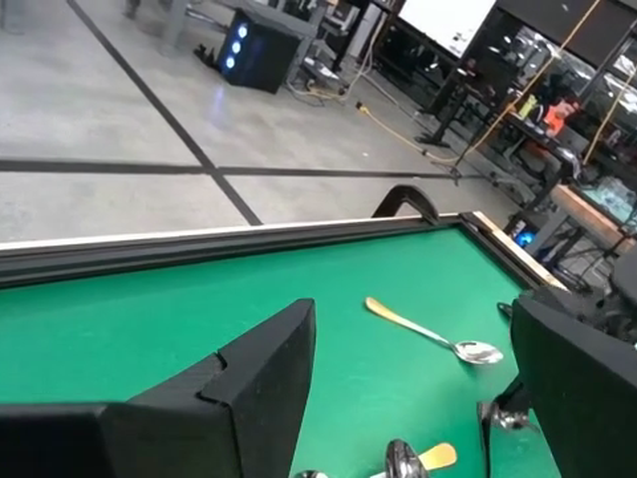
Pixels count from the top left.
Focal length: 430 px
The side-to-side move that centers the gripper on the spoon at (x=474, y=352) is 0.10 meters to the right.
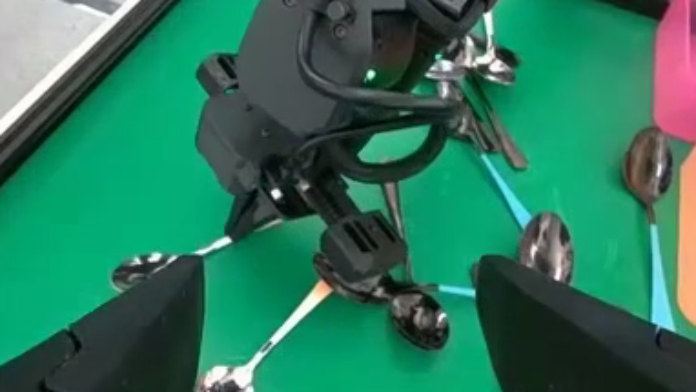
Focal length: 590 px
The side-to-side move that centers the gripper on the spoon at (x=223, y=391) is 0.05 meters to the left.
